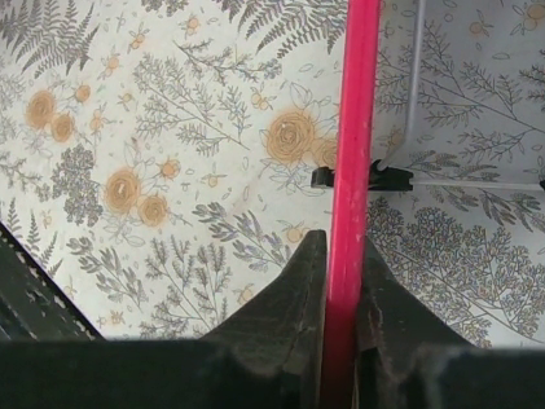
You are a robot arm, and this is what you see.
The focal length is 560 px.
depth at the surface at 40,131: 0.58 meters
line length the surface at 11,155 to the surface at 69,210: 0.11 meters
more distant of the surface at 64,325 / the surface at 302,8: the surface at 64,325
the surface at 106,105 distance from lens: 0.54 meters
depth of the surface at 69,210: 0.55 meters
